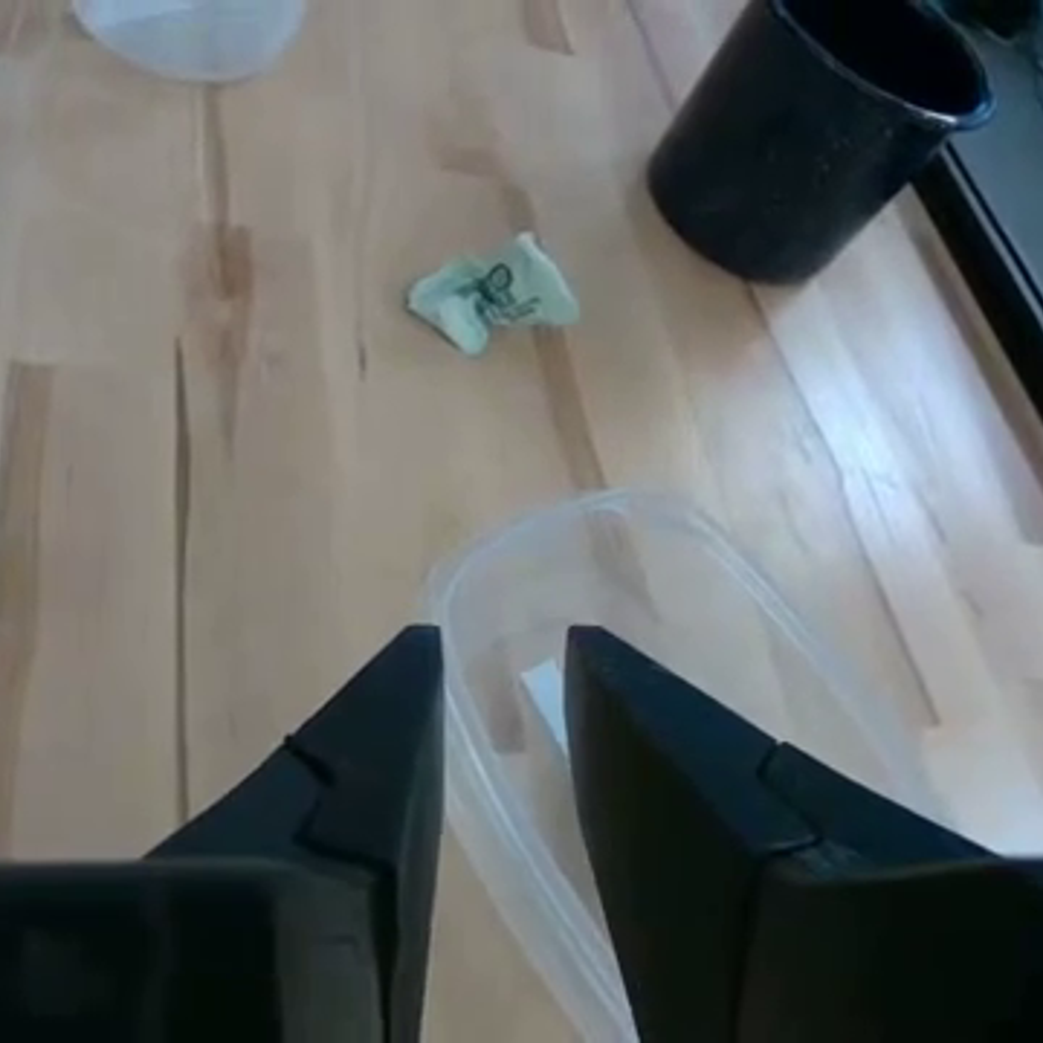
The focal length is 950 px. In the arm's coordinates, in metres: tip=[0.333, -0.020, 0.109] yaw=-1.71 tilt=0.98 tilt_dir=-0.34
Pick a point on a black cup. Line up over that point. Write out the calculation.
Black cup: pixel (841, 85)
Where the gripper would land: (328, 900)
Gap right in the image ≈ 0.141 m
Gap up in the image ≈ 0.247 m
Image right, in the arm's axes = (cos(yaw), sin(yaw)) = (cos(-1.71), sin(-1.71)) = (-0.139, -0.990)
Image up, in the arm's axes = (-sin(yaw), cos(yaw)) = (0.990, -0.139)
Move = gap right × image right + gap up × image up = 0.141 × (-0.139, -0.990) + 0.247 × (0.990, -0.139) = (0.225, -0.174) m
New position = tip + move = (0.333, -0.020) + (0.225, -0.174) = (0.558, -0.194) m
Distance to move = √(0.225² + (-0.174)²) = 0.284 m
Lined up to begin with (within 0.02 m)? 0.284 ≥ 0.02, so no
